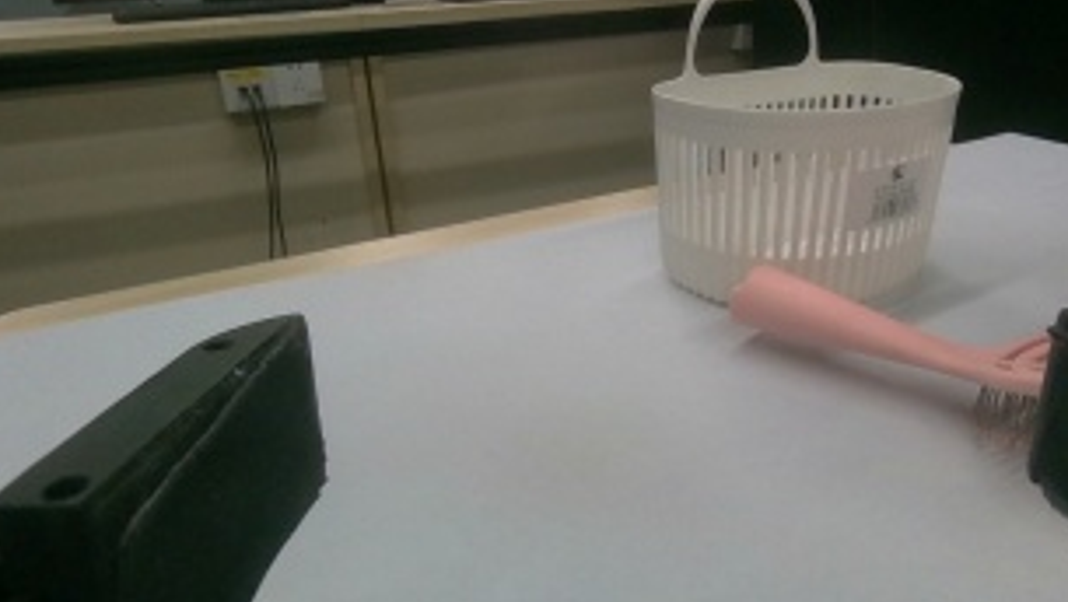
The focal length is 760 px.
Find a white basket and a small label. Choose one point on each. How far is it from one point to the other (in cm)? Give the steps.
White basket: pixel (803, 180), depth ≈ 33.9 cm
Small label: pixel (901, 197), depth ≈ 35.6 cm
Difference in the image plane ≈ 5.1 cm
Depth difference = 35.6 - 33.9 = 1.7 cm
Straight-line distance = sqrt(difference in the image plane^2 + depth difference^2) = sqrt(5.1^2 + 1.7^2) = 5.4 cm
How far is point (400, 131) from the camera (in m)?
1.504
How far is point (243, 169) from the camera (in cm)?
137.6
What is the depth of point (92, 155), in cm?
125.9
